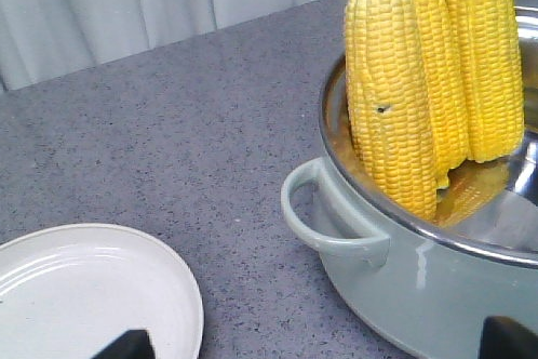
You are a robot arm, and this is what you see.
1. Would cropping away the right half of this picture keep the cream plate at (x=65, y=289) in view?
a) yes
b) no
a
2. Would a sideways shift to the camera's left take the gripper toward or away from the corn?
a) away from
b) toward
a
